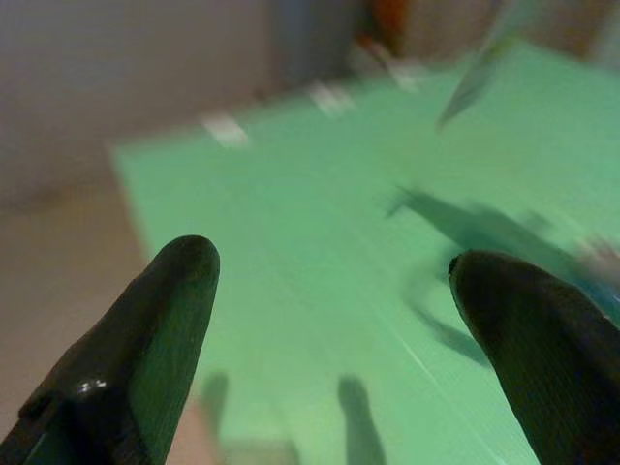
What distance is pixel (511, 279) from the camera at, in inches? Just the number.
3.1

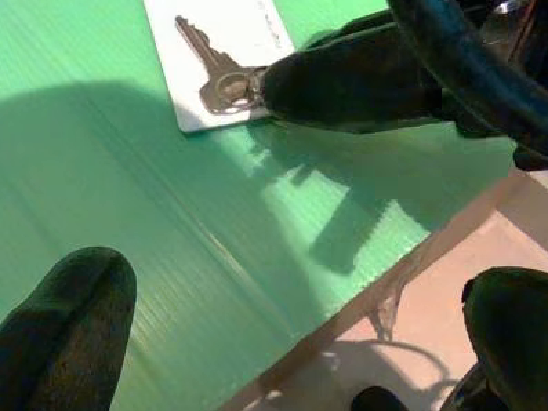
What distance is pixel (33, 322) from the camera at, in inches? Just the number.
2.8

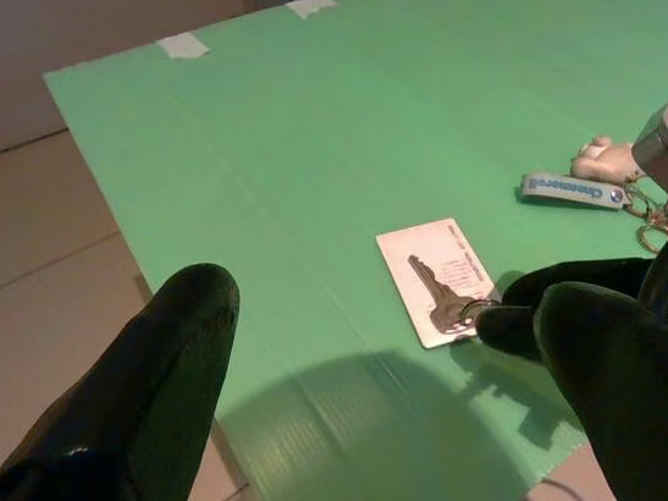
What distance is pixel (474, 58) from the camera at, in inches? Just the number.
17.0

